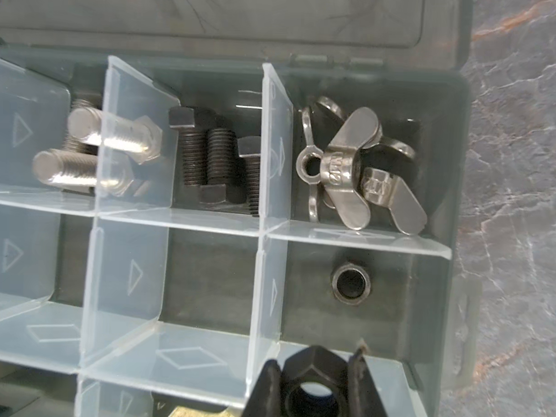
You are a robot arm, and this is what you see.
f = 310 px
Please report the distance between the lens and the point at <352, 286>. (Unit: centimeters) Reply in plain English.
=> Along the camera's viewing axis, the point at <352, 286> is 16 cm out.
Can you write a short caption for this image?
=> Metal fasteners sorted in a divided plastic organizer.
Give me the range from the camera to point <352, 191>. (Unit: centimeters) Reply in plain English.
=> The camera is separated from point <352, 191> by 15 cm.
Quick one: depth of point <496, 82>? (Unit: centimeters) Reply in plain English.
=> The camera is separated from point <496, 82> by 15 cm.
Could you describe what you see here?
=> I see an open plastic box with dividers, holding silvery bolts, dark bolts, wing nuts and a small metal ring-like piece in separate compartments, beside a grey marbled surface.
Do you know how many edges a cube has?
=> Twelve edges.
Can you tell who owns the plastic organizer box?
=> No, I can't tell that.
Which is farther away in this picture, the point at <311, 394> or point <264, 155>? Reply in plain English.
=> Ranking the point at <311, 394> and point <264, 155> by depth, the farther comes out as point <264, 155>.
